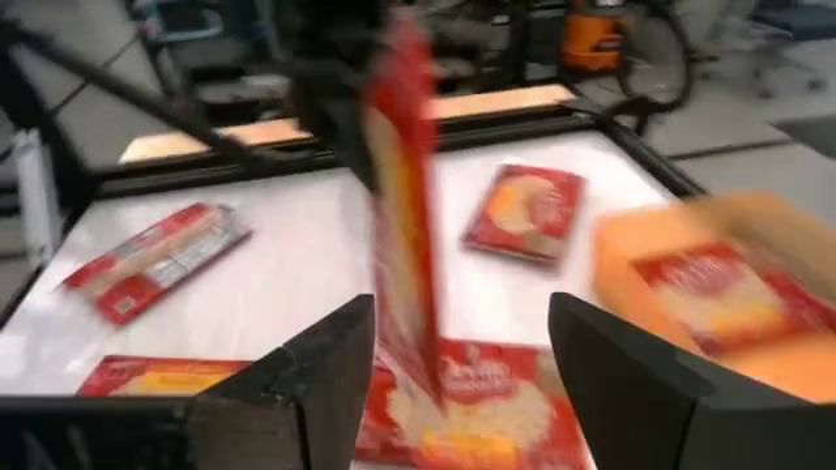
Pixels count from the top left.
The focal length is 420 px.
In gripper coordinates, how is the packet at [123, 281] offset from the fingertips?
left: 30.0 centimeters, down: 12.7 centimeters, forward: 26.8 centimeters
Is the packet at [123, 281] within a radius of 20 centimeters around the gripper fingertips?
no
